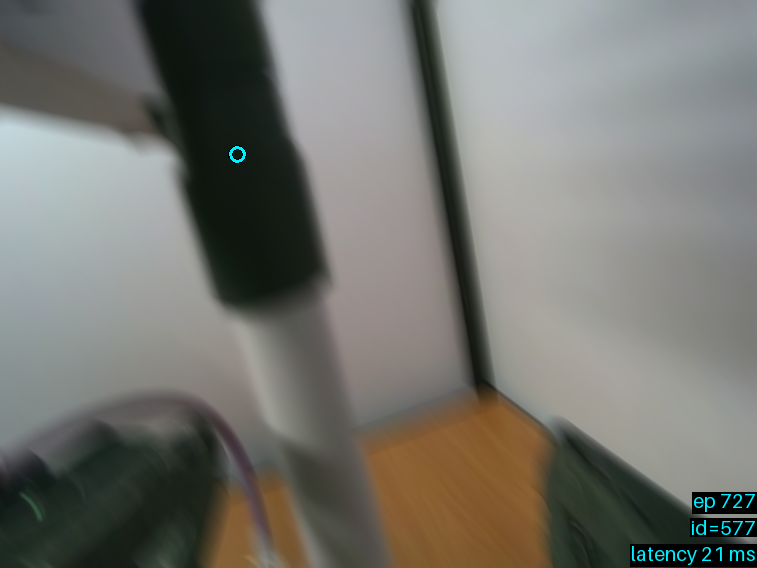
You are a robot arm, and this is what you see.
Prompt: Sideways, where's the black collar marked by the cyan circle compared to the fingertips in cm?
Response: left: 2.6

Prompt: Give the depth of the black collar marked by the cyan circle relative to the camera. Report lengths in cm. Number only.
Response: 8.1

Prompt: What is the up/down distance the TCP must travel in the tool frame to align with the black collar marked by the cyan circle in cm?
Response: up: 5.5

